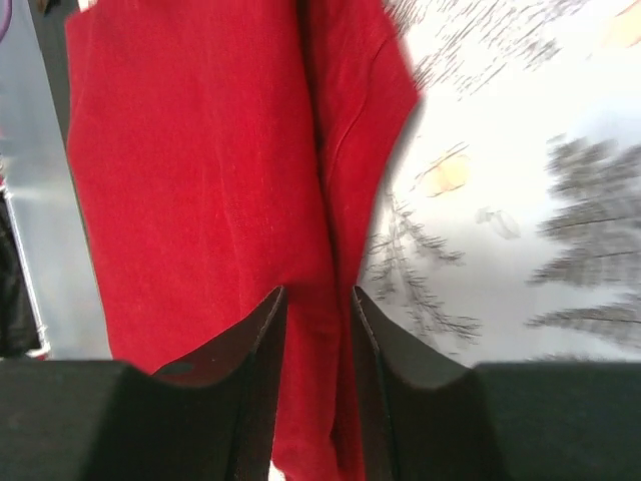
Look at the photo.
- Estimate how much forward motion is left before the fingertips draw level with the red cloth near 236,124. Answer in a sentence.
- Moving straight along its axis, the tool tip reaches the level of the red cloth near 236,124 after 1.7 in.
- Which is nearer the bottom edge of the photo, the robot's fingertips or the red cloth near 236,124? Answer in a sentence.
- The robot's fingertips are nearer the bottom of the photo than the red cloth near 236,124.
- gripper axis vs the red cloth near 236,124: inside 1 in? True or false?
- False
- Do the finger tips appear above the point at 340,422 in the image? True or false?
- True.
